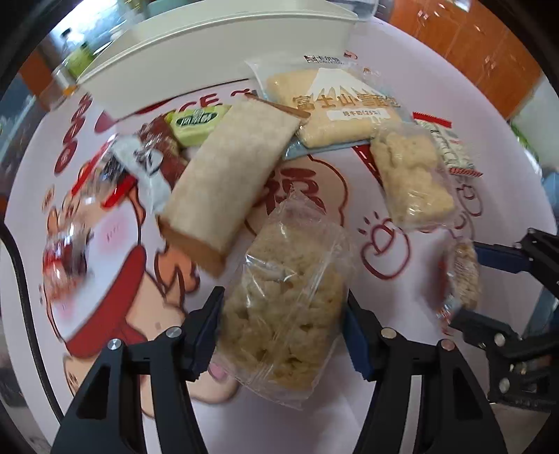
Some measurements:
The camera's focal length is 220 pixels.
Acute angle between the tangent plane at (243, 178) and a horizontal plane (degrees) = 12
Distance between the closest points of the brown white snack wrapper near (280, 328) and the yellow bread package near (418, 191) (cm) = 4.9
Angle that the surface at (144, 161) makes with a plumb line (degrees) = 78
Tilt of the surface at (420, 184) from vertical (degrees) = 84
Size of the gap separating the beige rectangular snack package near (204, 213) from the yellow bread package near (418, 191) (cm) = 6.0
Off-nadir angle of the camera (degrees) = 20
